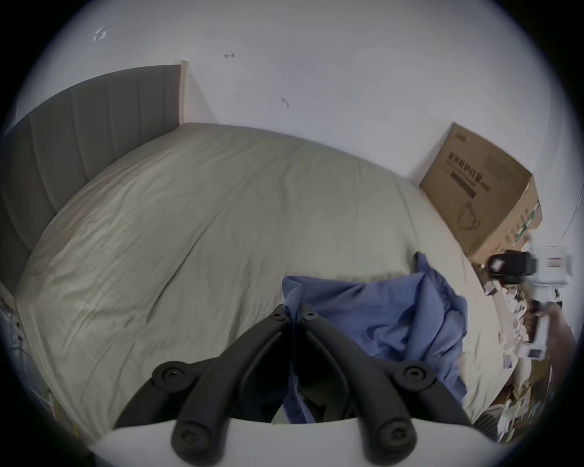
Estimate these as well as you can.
What is the depth value of the surface at 237,104 (millimeters)? Roughly is fine. -> 693 millimeters
Of the blue shirt at 394,313 and the surface at 361,155, which has the smaller depth? -> The blue shirt at 394,313
Which is farther out, the surface at 424,135 or the bed at 189,227? -> The surface at 424,135
Does the surface at 431,170 lie farther from the camera than the surface at 294,201? Write 1 for yes and 0 for no. -> 1
need distance the bed at 189,227 to the blue shirt at 394,313
I need it in millimeters. Roughly is fine. -> 385 millimeters
Depth to the surface at 291,259, please. I need it in millimeters. Roughly is fine. -> 281 millimeters
